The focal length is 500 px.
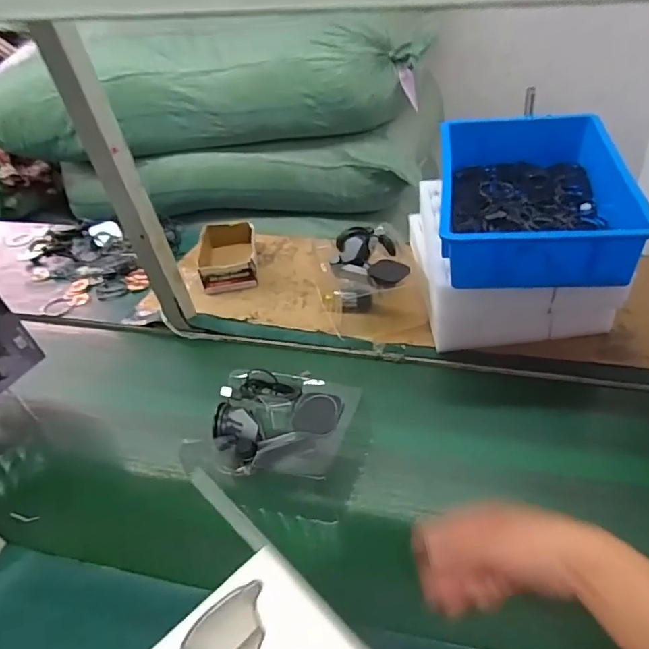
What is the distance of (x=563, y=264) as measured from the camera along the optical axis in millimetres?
633

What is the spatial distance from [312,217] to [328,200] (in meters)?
0.108

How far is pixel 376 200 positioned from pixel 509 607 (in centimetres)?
148.3

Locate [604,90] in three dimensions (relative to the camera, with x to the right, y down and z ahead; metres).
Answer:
(1.112, -0.917, 1.924)

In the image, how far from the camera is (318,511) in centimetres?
60.6

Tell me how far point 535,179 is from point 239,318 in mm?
581

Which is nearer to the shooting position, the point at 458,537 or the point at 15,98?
the point at 458,537

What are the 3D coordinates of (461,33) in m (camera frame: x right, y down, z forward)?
(0.637, -1.294, 2.305)

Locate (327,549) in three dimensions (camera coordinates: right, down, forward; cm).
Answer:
(0.7, 27.0, 58.2)

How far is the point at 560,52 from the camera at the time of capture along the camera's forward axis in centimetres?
204.5

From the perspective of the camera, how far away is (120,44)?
165.4 centimetres

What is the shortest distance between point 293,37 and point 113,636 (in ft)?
5.027

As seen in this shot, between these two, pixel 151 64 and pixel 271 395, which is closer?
pixel 271 395

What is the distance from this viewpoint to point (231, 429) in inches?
25.75

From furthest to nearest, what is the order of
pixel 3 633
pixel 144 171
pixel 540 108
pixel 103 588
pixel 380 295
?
pixel 540 108, pixel 144 171, pixel 380 295, pixel 103 588, pixel 3 633

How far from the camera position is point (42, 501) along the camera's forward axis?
2.374 feet

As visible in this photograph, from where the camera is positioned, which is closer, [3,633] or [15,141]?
[3,633]

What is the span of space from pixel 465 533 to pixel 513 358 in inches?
16.52

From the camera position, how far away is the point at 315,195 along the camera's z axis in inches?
73.19

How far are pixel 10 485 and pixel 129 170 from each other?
467mm

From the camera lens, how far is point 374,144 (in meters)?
1.714

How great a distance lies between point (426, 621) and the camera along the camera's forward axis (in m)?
0.515

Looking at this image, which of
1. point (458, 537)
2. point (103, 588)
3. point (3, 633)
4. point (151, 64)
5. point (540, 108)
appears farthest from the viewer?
point (540, 108)
